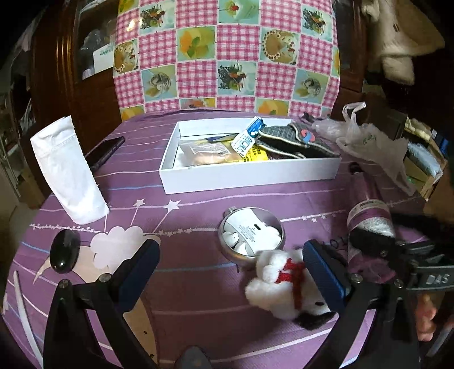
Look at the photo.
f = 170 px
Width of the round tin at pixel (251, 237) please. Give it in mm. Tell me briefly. 62 millimeters, roughly.
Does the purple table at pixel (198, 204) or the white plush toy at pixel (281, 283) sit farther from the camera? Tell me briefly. The purple table sits farther back.
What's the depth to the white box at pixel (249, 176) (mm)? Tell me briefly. Somewhere near 224 millimeters.
